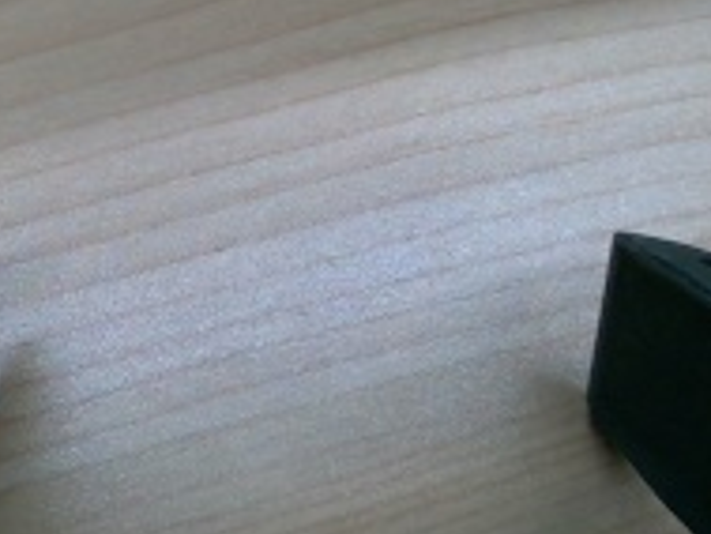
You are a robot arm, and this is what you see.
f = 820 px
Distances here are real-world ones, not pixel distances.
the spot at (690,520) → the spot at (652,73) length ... 7.9 cm.
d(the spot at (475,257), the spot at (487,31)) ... 4.2 cm.
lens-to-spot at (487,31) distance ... 13.8 cm.
